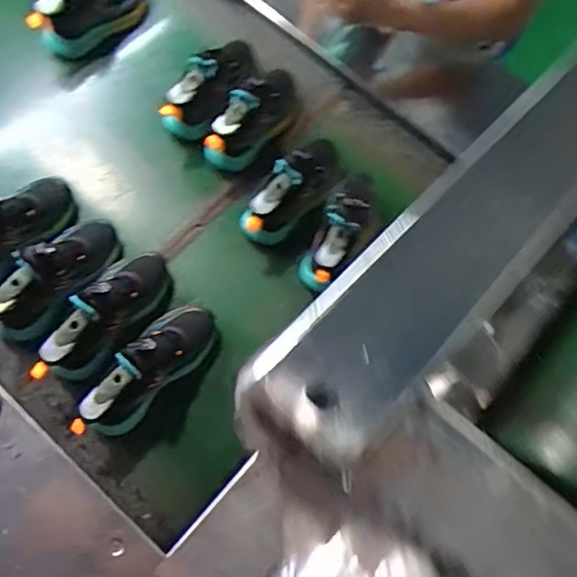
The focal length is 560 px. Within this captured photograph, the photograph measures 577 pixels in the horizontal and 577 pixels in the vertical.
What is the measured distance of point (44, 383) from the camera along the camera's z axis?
2.686ft

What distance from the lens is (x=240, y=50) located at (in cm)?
103.9

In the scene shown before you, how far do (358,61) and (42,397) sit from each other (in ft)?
2.869

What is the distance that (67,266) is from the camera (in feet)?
2.675

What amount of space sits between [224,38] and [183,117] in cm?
40.2

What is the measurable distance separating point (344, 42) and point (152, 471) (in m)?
0.887

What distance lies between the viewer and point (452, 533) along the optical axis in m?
0.164

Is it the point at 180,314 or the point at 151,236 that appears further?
the point at 151,236

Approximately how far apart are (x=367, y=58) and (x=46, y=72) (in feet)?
2.032

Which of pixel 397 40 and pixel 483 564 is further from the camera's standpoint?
pixel 397 40

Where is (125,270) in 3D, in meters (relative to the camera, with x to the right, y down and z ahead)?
(-0.245, -0.027, 0.841)

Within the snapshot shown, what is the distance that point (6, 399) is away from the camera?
0.783 m

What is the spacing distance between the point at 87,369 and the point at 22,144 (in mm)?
720

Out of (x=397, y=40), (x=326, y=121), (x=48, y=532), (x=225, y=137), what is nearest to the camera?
(x=48, y=532)

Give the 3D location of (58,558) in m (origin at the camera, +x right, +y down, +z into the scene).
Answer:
(-0.296, 0.347, 0.719)

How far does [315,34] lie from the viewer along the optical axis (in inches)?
45.61

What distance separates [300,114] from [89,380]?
57.7cm

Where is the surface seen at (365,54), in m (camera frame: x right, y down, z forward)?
(0.157, -0.477, 1.141)

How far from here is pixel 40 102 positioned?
3.614ft

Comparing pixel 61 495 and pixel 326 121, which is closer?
pixel 61 495

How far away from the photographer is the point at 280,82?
0.970 m

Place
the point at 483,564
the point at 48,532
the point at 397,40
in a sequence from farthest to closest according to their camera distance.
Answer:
the point at 397,40 > the point at 48,532 > the point at 483,564

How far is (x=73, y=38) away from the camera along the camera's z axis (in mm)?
1072
